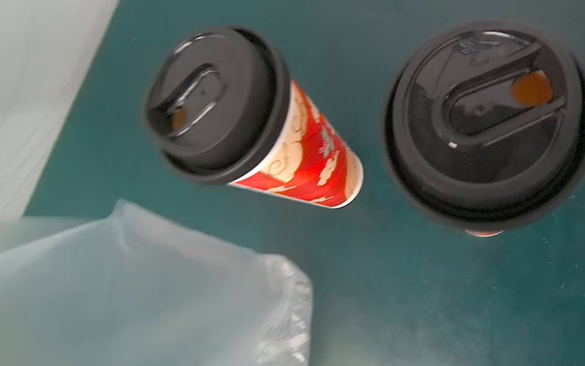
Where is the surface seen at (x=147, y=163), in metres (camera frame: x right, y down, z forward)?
(-0.181, -0.022, 0.496)

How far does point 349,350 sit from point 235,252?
6.33 inches

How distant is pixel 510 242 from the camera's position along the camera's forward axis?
0.848 ft

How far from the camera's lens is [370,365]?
0.964ft

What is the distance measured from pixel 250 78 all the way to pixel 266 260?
0.734 ft

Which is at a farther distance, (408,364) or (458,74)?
(408,364)

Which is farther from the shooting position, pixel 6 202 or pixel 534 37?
pixel 6 202

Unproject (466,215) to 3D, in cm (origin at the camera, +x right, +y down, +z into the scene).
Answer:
(7.2, 1.2, 12.9)

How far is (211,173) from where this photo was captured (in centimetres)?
20.1

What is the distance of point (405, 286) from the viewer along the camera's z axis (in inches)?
11.59

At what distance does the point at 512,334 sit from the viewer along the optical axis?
24.3 cm

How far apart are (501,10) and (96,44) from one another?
59.3 centimetres

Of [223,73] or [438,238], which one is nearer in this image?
[223,73]

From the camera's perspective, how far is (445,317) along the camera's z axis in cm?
27.1

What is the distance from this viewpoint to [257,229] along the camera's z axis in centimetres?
38.9

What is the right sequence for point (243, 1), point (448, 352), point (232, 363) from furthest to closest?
point (243, 1) > point (232, 363) > point (448, 352)

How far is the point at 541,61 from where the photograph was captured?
0.385ft

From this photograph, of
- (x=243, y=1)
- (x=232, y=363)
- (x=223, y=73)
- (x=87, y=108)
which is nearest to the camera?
(x=223, y=73)

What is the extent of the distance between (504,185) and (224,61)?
15.1 cm

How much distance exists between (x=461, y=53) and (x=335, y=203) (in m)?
0.209

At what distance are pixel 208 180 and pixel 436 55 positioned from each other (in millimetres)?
131

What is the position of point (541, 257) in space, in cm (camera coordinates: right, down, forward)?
(20.4, 5.7, 24.5)

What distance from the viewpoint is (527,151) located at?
0.378 ft
